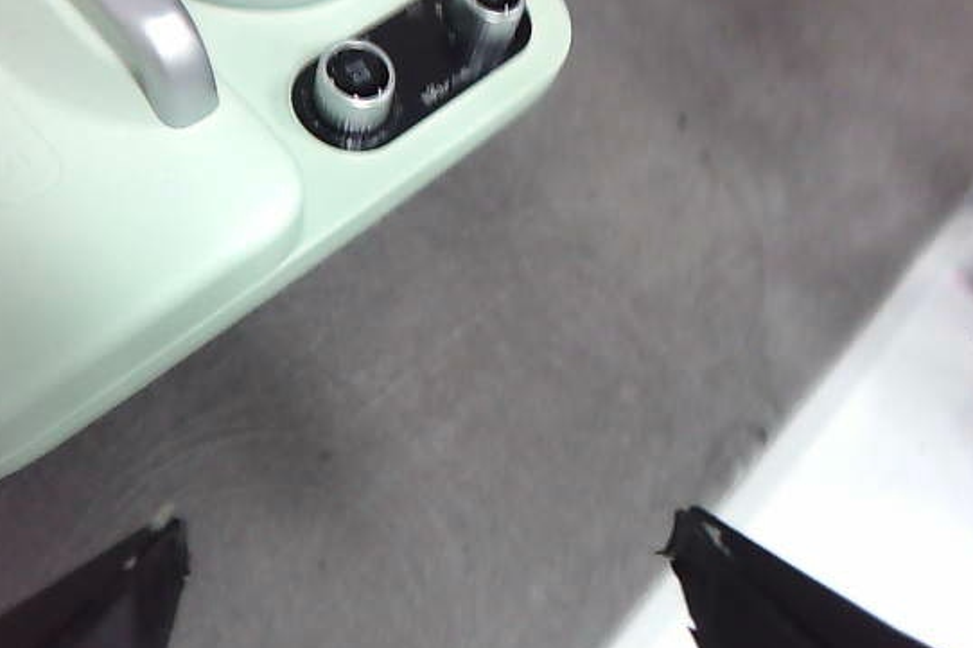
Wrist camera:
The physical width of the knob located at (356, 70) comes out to 33 millimeters.
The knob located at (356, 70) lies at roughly 342 millimeters from the camera.
